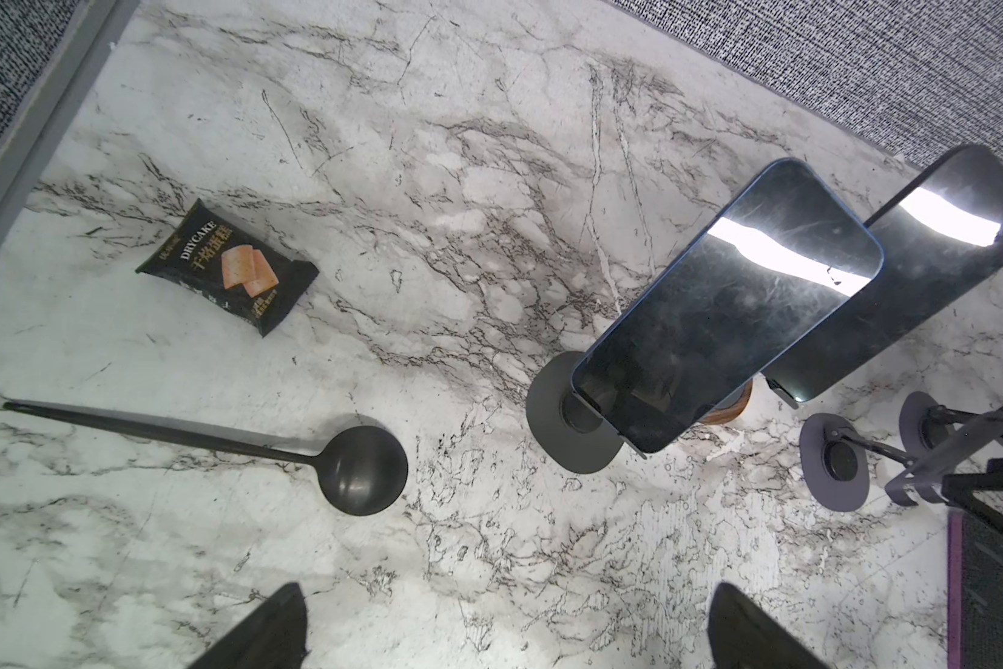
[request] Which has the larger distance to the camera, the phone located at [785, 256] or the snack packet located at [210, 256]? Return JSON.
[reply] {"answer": "snack packet"}
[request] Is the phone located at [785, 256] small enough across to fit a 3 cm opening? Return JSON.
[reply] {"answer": false}
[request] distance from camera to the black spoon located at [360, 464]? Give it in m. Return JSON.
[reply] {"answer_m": 0.231}
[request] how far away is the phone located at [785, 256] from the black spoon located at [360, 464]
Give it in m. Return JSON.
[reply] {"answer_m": 0.236}
